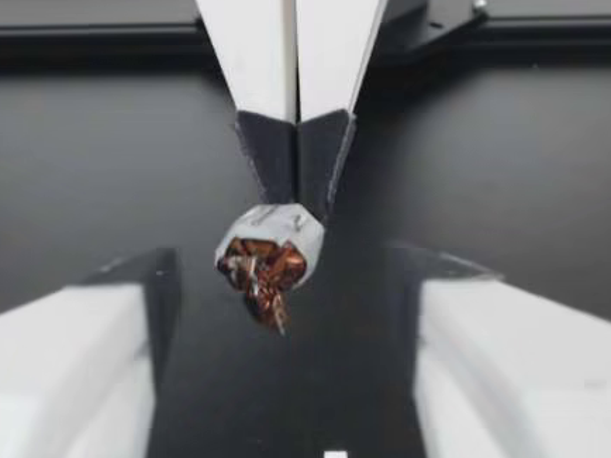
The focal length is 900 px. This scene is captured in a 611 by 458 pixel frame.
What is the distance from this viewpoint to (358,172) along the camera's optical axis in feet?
1.65

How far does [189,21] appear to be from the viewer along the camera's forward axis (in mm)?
620

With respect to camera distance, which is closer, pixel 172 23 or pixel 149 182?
pixel 149 182

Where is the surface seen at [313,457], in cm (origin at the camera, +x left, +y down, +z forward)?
(-0.3, 8.9, 35.3)

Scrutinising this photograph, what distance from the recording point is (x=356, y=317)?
0.41 meters

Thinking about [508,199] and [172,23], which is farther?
[172,23]

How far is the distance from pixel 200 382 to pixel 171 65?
0.29 m

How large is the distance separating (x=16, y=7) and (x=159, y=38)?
15.0 cm

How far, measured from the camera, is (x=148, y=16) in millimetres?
667

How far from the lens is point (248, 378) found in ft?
1.26

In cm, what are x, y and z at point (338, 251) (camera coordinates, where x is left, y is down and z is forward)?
(-1.6, 1.1, 44.9)

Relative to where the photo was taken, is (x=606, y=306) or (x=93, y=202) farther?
(x=93, y=202)

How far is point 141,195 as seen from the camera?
19.39 inches

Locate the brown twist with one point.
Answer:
[266,272]

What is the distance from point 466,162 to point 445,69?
0.352ft

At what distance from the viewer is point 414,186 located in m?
0.49

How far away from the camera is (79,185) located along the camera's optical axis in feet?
1.65

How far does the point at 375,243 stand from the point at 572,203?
0.356 ft
